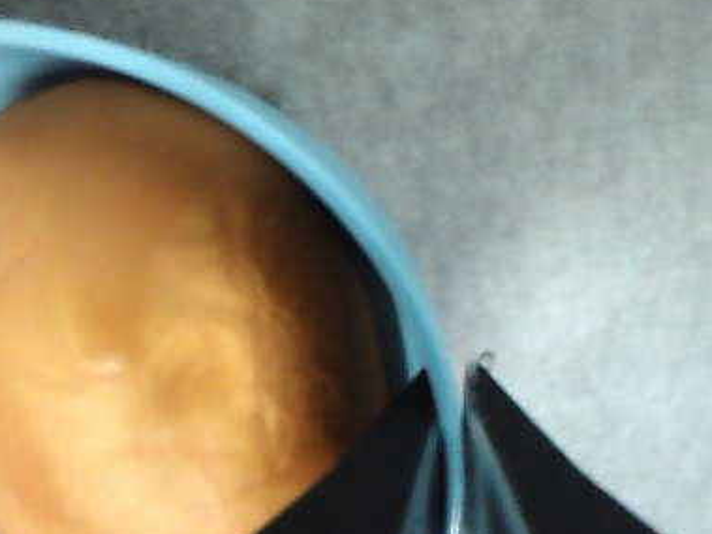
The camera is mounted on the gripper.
i need the depth for the potato at (143, 322)
Use centimeters. Leave out the unit. -> 11.7
Tell which is farther away: pixel (502, 335) or pixel (288, 205). -> pixel (502, 335)
Is pixel (158, 194) in excess of 9 cm from the lens? (Y/N) -> Y.
Tell me the distance from the viewpoint to pixel (21, 6). Use centimeters. Leave out the unit. -> 16.5
